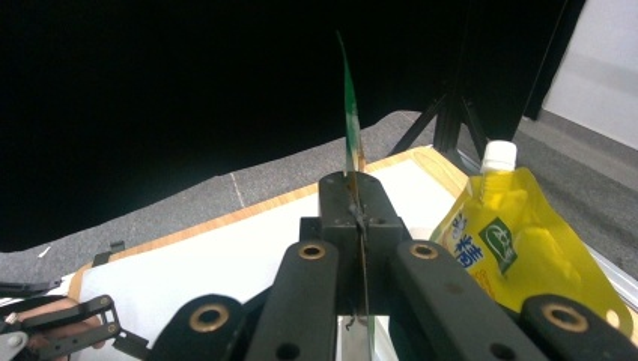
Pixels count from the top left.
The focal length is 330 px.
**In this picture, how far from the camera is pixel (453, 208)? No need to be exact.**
about 28 cm

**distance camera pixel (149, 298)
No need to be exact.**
about 39 cm

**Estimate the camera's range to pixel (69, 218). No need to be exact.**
about 121 cm

